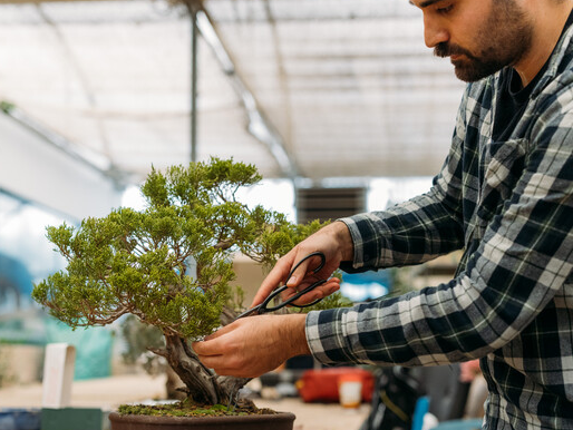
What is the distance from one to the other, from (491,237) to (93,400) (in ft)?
7.84

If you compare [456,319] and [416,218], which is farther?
[416,218]

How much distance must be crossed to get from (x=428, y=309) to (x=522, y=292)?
106 mm

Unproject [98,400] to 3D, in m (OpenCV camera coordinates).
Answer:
(-0.68, 0.67, 3.00)

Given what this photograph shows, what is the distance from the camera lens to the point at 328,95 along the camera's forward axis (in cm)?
925

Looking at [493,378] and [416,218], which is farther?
[416,218]

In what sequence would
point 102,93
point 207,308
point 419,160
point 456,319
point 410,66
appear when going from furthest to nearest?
1. point 419,160
2. point 102,93
3. point 410,66
4. point 207,308
5. point 456,319

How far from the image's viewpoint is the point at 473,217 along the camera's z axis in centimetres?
110

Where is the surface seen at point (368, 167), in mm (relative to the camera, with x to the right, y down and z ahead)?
(1323, -765, 13269)

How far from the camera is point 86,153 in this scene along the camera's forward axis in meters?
13.4

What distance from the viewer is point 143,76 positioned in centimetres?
919

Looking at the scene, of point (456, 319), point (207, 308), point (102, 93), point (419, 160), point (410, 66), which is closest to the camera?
point (456, 319)

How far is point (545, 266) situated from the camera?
0.89m

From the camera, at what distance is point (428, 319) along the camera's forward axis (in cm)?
93

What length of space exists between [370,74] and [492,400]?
762 centimetres

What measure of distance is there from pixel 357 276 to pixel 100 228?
5.26m

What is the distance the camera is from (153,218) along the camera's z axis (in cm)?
116

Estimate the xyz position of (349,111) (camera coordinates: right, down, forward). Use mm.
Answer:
(762, -1247, 9938)

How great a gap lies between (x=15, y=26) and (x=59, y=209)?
5572 mm

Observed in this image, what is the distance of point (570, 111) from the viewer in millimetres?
900

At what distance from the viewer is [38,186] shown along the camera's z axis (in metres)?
12.2

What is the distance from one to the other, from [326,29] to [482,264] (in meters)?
6.59
